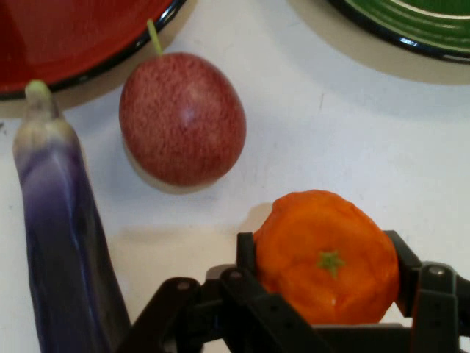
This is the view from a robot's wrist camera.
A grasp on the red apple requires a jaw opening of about 2.3 inches.
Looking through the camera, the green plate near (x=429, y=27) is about 9.8 inches away.
